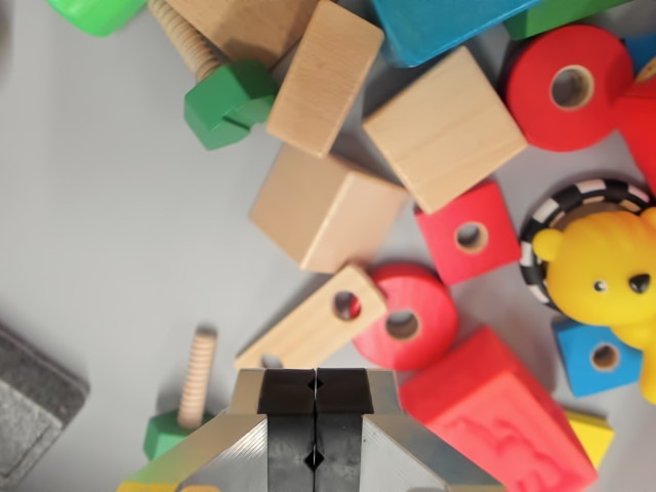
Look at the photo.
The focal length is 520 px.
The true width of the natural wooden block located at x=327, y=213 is 5.5 cm.
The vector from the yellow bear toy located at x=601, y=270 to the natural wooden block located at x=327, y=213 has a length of 10.4 cm.
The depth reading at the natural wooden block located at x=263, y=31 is 19.2 cm.
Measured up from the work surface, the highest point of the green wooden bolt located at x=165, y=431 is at 3.3 cm.
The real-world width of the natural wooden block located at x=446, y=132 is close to 4.5 cm.
